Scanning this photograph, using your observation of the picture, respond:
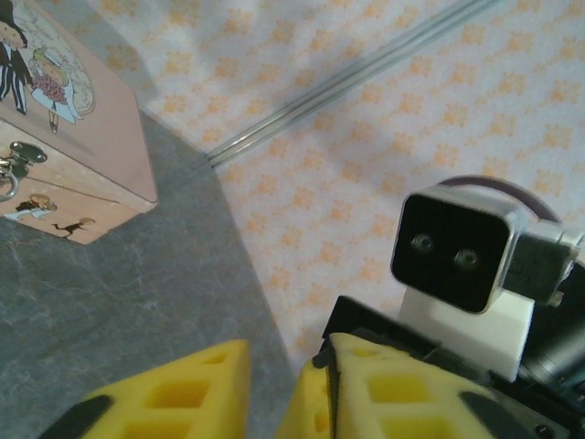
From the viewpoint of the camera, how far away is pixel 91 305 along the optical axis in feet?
1.06

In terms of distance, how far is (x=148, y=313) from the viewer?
38.8 cm

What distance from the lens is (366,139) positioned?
2.620ft

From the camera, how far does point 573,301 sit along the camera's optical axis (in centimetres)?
17.6

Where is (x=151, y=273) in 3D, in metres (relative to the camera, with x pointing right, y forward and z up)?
(-0.162, 0.425, -0.064)

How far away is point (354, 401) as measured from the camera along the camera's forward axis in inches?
2.53

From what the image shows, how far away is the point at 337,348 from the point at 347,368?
12 mm

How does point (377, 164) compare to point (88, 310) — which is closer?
point (88, 310)

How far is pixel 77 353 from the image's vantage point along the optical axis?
285 mm

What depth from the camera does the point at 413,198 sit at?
0.15 metres

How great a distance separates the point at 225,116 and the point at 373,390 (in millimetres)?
789

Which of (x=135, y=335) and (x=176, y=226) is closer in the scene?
(x=135, y=335)

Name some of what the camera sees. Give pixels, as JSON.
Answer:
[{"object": "little metal fitting", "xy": [13, 163]}]

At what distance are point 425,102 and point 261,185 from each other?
0.41 m

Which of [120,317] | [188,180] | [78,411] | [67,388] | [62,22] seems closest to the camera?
[78,411]

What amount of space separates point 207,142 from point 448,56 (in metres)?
0.57

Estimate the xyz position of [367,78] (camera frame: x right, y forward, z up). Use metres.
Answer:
(0.184, 0.824, 0.327)

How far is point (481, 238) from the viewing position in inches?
5.20
